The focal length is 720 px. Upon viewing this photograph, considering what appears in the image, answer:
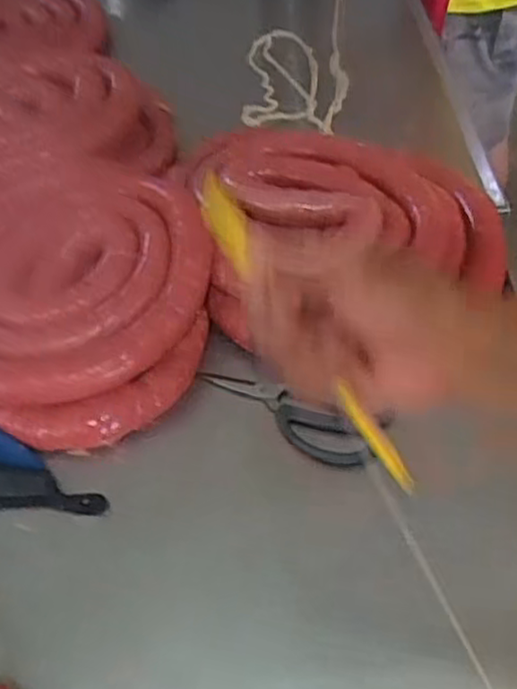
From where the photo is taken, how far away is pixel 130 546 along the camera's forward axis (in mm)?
582

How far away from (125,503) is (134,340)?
0.466 ft

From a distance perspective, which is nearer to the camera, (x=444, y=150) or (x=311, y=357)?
(x=311, y=357)

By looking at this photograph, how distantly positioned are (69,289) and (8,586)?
0.852 feet

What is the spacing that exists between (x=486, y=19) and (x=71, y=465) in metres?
1.01

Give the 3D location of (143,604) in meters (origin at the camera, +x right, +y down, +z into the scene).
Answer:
(-0.087, 0.201, 0.553)

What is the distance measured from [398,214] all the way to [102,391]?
327 mm

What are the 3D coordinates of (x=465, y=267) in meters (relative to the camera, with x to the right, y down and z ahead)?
(0.207, -0.076, 0.703)

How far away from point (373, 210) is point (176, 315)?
217 mm

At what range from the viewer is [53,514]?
597 millimetres

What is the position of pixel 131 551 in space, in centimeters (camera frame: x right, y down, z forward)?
(-10.1, 16.7, 58.0)

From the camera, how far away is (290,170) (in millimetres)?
786

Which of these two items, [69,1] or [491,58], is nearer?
[69,1]

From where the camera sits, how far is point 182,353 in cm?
65.7

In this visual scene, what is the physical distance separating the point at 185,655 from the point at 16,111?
0.62m

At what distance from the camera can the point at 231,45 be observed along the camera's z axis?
1583mm

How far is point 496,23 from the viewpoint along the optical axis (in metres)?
1.18

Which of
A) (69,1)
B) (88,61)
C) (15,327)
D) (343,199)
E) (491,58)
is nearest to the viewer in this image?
(15,327)

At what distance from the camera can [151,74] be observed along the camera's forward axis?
1485 millimetres

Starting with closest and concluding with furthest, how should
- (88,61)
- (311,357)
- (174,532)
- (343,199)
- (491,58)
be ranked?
(311,357) < (174,532) < (343,199) < (88,61) < (491,58)

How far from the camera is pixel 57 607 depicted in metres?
0.55

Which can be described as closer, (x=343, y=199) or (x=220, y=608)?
(x=220, y=608)

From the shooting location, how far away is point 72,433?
2.037 ft
